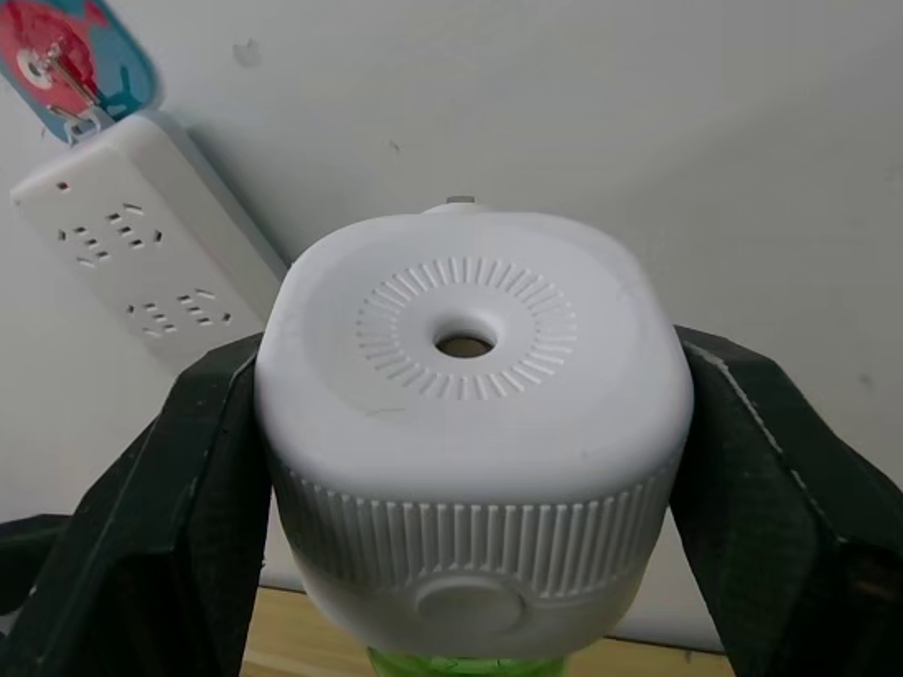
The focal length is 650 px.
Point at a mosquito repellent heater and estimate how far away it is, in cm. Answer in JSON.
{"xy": [473, 381], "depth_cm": 8.1}
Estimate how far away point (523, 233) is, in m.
0.102
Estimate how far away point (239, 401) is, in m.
0.077
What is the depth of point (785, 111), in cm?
17.2
